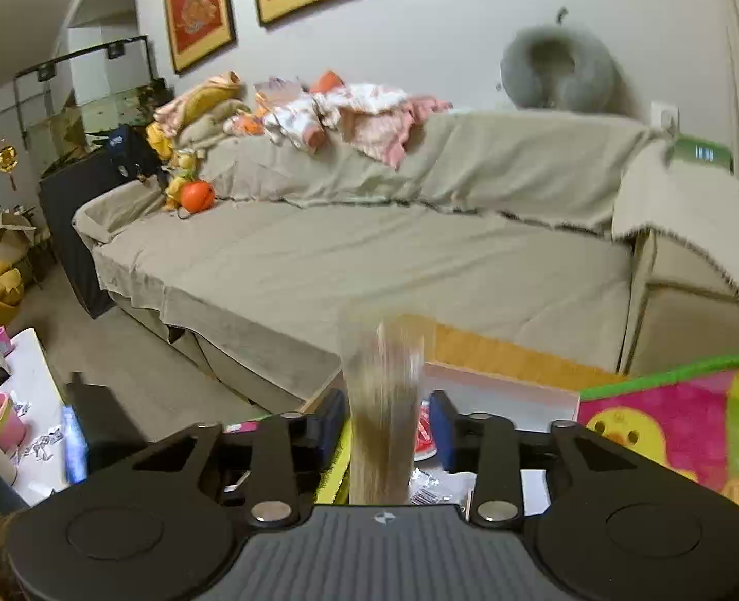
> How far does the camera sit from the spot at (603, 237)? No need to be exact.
78 centimeters
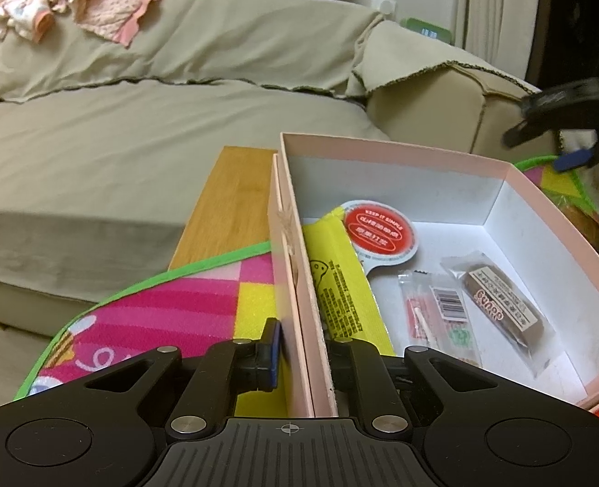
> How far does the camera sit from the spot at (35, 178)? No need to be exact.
41 centimeters
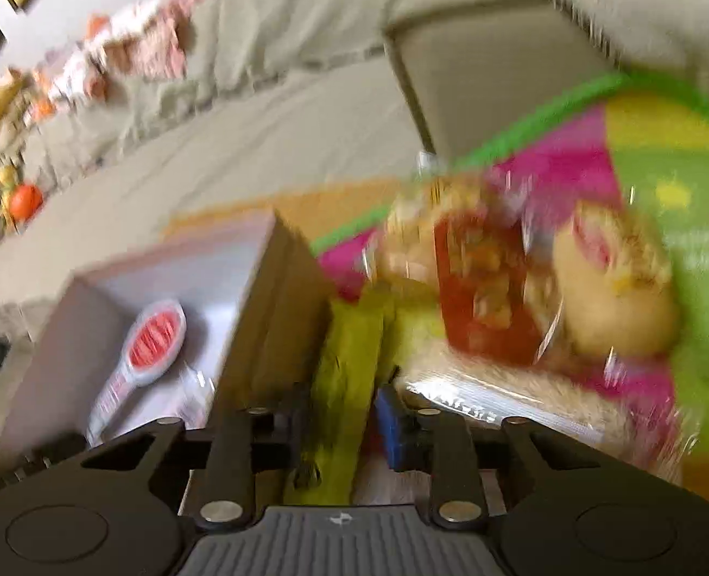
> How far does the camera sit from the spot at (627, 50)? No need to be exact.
16 centimeters
